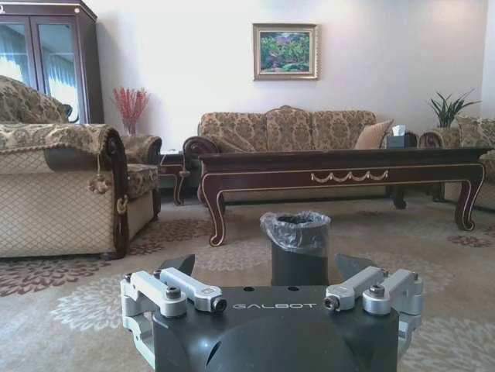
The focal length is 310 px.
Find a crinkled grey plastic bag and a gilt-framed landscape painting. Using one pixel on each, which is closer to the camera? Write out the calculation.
Crinkled grey plastic bag: pixel (302, 232), depth ≈ 107.0 cm
Gilt-framed landscape painting: pixel (286, 48), depth ≈ 369.0 cm
Depths: 107.0 < 369.0
Answer: crinkled grey plastic bag
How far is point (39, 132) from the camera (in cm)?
129.2
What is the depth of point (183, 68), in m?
3.631
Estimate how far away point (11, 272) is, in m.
1.406
